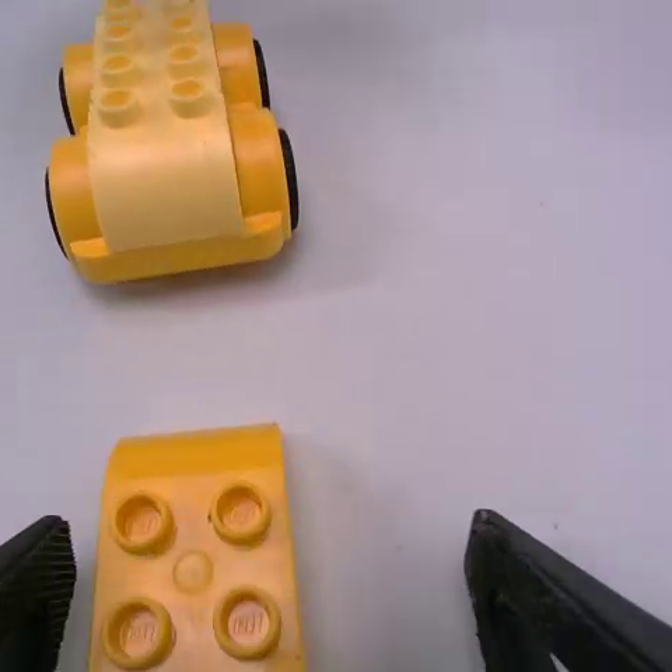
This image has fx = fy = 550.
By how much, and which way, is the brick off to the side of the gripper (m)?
0.01 left
